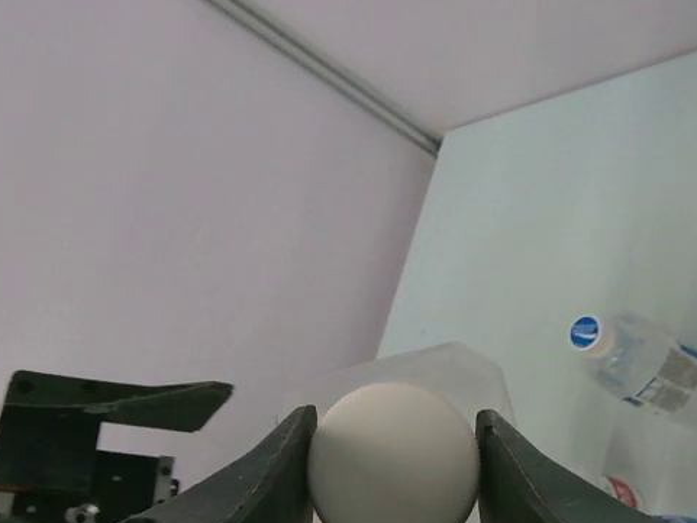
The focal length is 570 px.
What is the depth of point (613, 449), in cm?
59.2
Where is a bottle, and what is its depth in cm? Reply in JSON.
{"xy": [631, 355], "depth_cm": 43.4}
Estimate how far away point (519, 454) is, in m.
0.105
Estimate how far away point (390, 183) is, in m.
1.034
